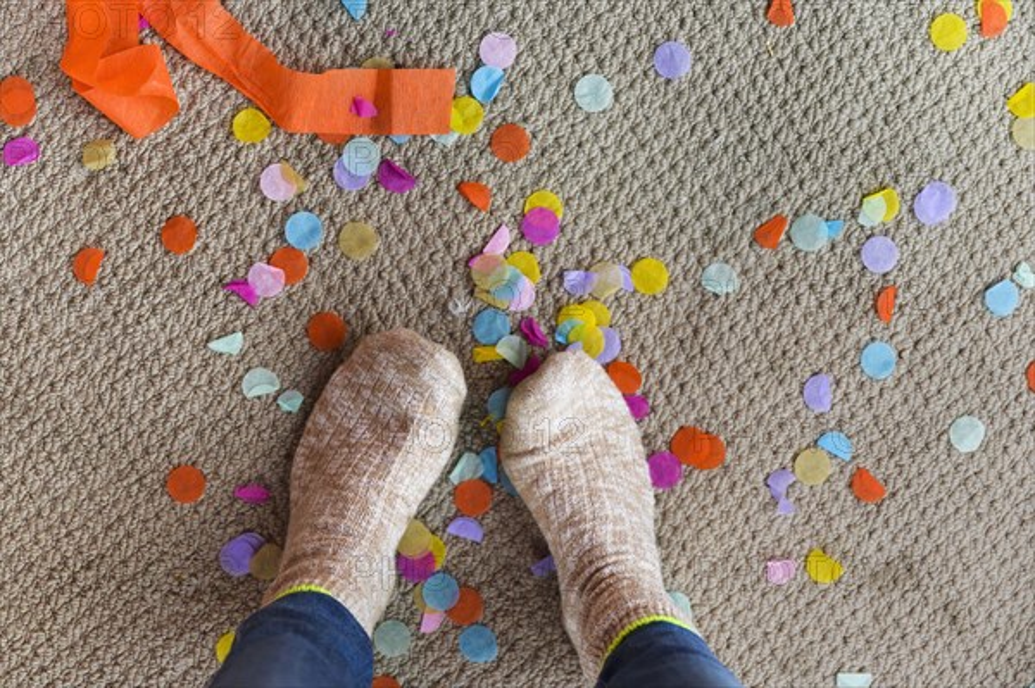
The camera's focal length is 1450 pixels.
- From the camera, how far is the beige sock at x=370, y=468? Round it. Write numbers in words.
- ninety-one centimetres
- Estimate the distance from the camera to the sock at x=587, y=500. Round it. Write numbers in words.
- ninety-one centimetres
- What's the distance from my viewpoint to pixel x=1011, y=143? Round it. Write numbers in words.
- ninety-four centimetres
